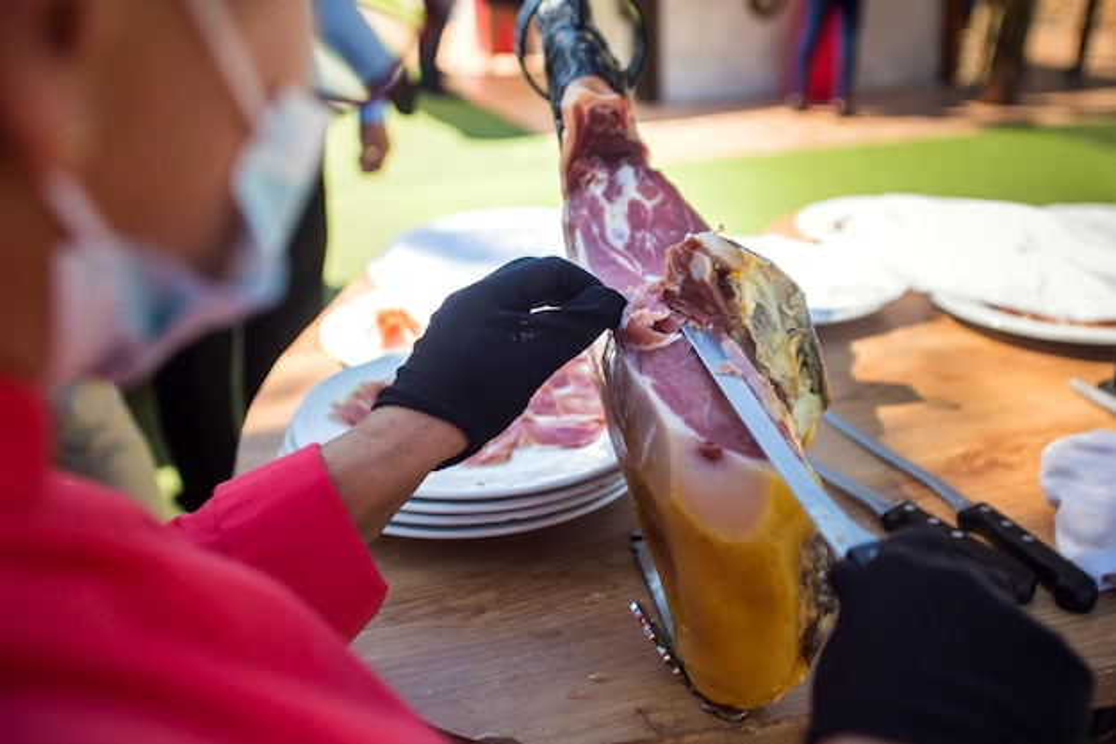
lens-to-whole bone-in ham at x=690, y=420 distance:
99.3 cm
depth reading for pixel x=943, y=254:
155.6 cm
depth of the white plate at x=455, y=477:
113.5 cm
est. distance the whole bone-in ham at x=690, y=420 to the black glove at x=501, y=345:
16.0 cm
